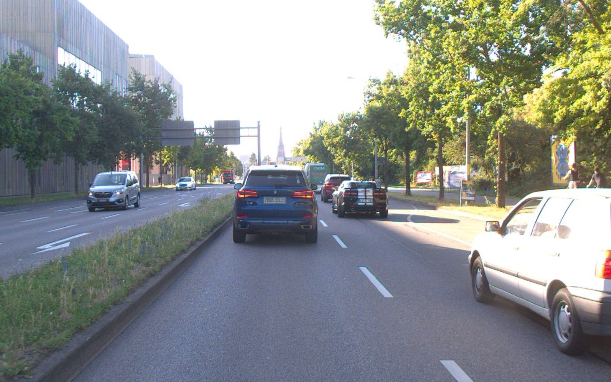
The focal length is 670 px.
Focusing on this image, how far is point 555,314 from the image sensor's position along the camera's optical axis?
6355mm

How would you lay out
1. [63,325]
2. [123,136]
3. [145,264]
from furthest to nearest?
1. [123,136]
2. [145,264]
3. [63,325]

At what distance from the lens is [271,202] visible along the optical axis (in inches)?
562

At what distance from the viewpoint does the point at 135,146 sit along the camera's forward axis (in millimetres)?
75010

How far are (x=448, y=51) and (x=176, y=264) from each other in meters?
20.8

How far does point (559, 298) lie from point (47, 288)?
16.8 feet

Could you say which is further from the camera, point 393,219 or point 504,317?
point 393,219

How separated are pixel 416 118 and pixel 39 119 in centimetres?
2502

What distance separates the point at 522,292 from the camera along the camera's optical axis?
7084 millimetres

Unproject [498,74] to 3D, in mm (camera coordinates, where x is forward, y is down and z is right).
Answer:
(24822, -4146, 7209)

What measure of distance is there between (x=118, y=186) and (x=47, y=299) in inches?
1022

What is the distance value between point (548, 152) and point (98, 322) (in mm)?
42350

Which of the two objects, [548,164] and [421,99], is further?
[548,164]

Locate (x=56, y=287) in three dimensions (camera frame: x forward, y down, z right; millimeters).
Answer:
(7383, 1015, -2756)

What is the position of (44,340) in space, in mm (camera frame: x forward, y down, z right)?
(5224, 1113, -2043)

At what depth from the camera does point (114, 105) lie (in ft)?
215

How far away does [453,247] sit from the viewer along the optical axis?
48.7ft

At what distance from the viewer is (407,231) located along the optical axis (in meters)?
19.0

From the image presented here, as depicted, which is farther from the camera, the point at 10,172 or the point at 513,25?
the point at 10,172

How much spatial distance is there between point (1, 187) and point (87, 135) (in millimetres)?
9243

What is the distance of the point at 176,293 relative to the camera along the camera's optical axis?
8.98m

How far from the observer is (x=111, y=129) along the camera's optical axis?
208 feet

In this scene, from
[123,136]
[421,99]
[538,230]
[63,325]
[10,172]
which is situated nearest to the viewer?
[63,325]
